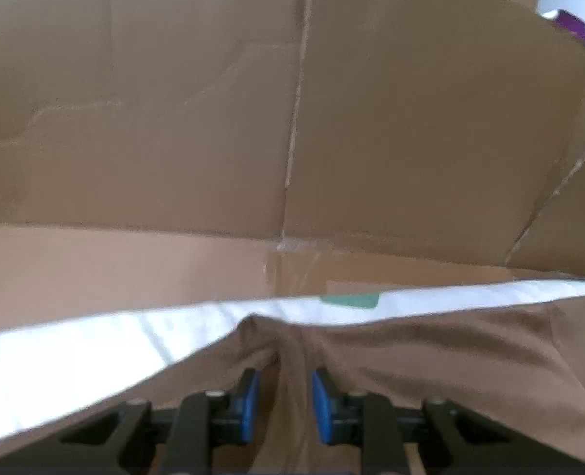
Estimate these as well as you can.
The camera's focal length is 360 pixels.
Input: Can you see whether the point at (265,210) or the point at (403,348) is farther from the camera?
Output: It would be the point at (265,210).
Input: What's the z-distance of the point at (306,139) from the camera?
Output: Its depth is about 23.4cm.
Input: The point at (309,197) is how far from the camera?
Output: About 26.1cm.
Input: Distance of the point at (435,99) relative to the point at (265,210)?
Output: Approximately 14.5cm.
